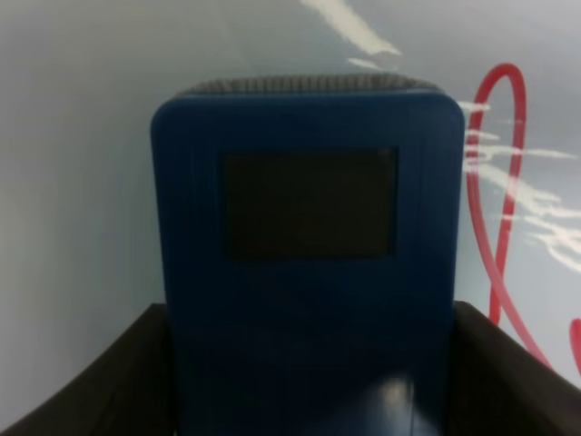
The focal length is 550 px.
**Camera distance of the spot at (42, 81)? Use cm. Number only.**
13.4

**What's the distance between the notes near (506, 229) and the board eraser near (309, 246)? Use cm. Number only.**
6.0

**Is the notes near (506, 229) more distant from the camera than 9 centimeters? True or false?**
true

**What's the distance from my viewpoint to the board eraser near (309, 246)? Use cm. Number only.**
10.7

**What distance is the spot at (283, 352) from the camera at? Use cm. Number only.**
11.2

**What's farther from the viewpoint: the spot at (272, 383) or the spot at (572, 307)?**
spot at (572, 307)

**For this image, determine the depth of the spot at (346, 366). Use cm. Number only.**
11.3

